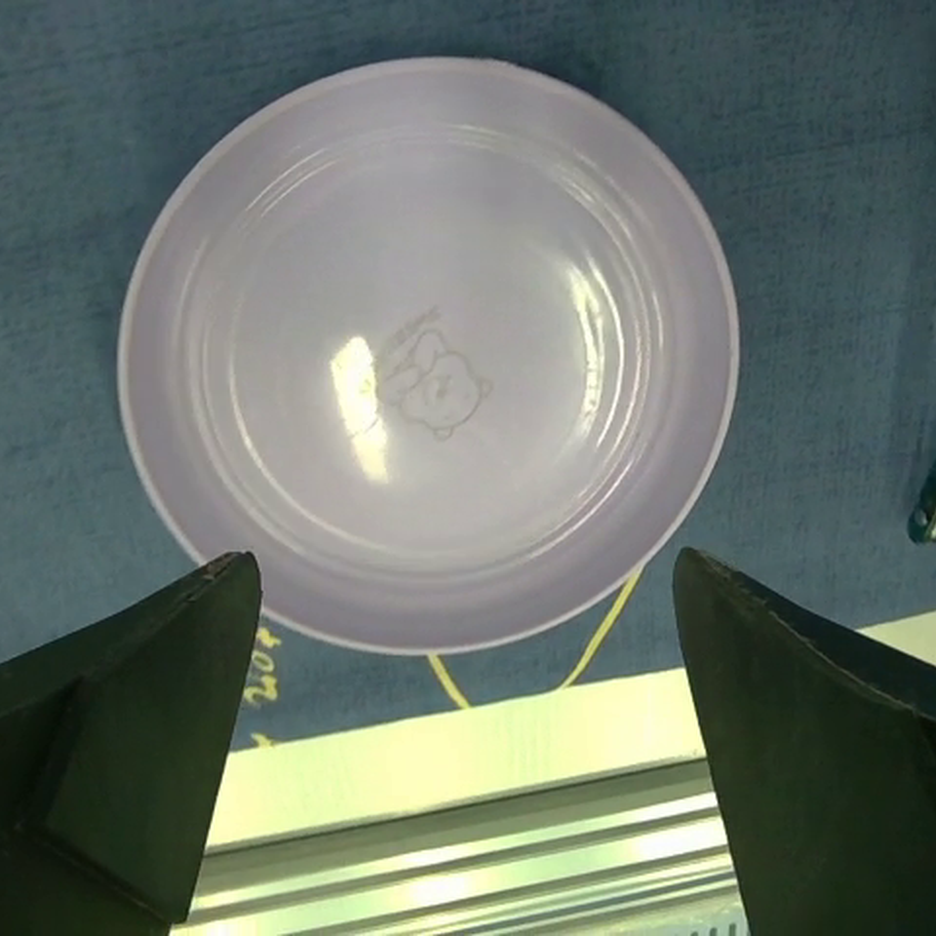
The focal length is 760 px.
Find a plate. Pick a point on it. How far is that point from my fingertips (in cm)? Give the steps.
Where the fingertips would meet: at (463, 567), depth ~ 14.9 cm
Plate: at (429, 336), depth ~ 26.0 cm
Ahead = object depth - fingertip depth = 26.0 - 14.9 = 11.1 cm
Right of the fingertips ~ -1.1 cm
Down from the fingertips ~ -6.4 cm
Straight-line distance = sqrt(ahead**2 + right**2 + down**2) = sqrt(11.1**2 + (-1.1)**2 + (-6.4)**2) = 12.9 cm
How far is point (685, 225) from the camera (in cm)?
23.7
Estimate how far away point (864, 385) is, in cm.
29.4
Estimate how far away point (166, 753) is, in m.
0.104
